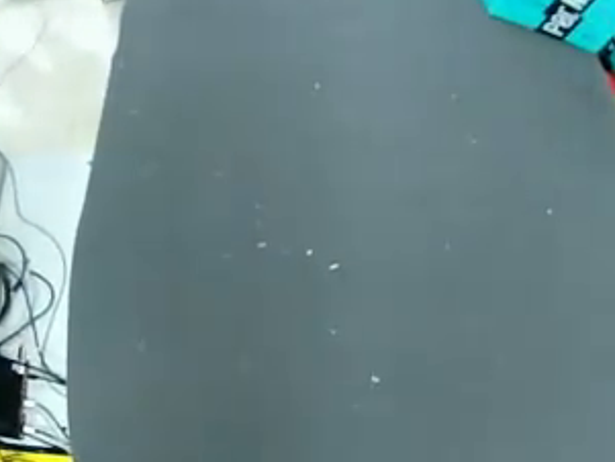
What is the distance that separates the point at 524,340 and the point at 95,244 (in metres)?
0.395

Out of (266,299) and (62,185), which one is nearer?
(266,299)

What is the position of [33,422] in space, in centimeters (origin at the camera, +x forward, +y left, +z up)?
(83.6, 68.9, -44.5)

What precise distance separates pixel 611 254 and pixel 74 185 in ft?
3.820

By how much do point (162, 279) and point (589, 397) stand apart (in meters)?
0.433

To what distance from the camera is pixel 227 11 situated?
1.477 ft

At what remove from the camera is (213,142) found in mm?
381

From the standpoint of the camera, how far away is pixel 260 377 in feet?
1.027

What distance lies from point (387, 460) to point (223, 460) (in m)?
0.132

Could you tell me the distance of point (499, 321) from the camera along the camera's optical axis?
0.362 m

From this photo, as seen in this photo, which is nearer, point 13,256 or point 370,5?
point 370,5

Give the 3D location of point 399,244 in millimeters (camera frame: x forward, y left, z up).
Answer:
(371, -80, -9)

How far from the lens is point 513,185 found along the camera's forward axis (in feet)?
1.374

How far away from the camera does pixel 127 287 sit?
32.4cm

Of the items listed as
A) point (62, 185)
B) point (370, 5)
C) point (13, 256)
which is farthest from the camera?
point (62, 185)

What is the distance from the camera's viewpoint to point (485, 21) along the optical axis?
0.522m

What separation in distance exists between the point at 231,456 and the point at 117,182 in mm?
254

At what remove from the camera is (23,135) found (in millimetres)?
1160

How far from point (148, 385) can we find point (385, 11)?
0.495 metres

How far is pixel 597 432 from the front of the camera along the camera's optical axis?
0.344 m

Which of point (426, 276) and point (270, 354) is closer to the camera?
point (270, 354)

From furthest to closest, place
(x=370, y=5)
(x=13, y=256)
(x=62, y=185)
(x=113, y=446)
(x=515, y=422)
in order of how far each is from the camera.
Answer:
(x=62, y=185)
(x=13, y=256)
(x=370, y=5)
(x=515, y=422)
(x=113, y=446)

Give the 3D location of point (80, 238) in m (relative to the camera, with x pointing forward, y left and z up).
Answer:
(0.333, 0.192, 0.002)
